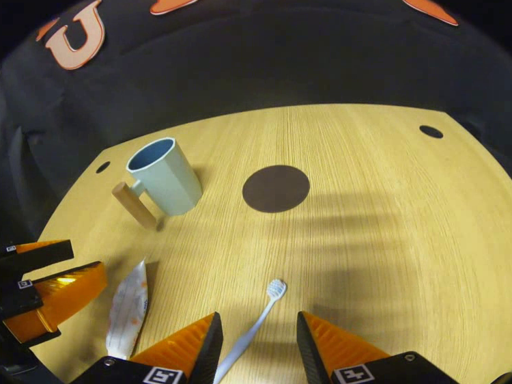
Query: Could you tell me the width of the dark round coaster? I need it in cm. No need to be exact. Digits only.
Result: 9
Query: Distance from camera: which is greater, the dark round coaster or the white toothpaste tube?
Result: dark round coaster
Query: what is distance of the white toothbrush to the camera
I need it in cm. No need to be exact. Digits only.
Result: 18
